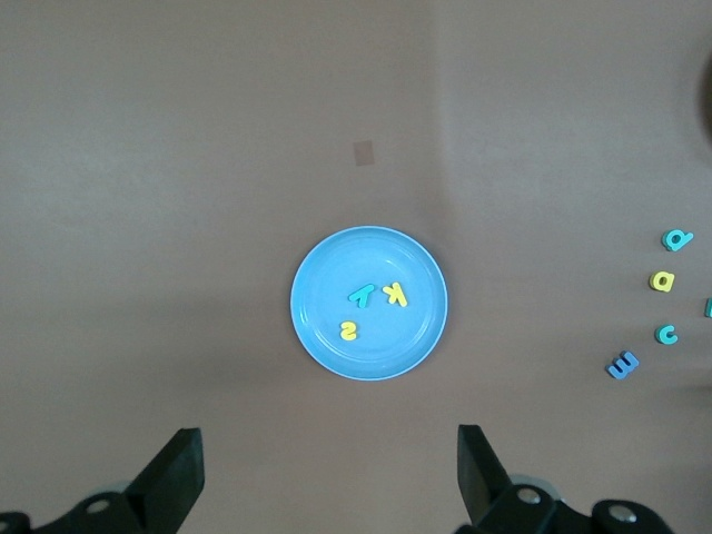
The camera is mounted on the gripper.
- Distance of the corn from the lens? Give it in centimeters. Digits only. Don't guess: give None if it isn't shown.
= None
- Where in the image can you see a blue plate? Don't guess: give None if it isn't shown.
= (417, 334)
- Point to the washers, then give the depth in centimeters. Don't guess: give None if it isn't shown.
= None
